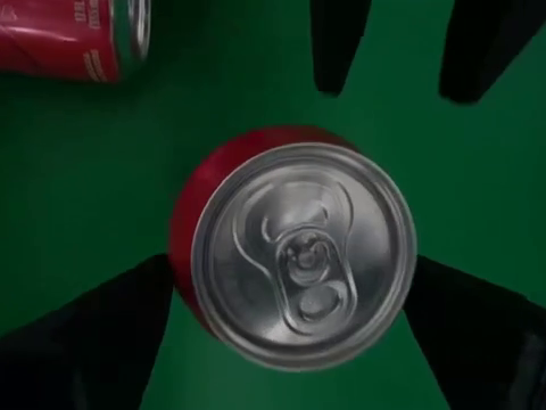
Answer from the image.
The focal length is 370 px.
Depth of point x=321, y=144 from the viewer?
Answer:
3in
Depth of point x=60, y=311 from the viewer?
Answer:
3in
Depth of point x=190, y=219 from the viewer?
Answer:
3in
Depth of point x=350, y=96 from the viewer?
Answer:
8in
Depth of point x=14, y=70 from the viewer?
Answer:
6in
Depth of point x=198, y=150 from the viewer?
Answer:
8in
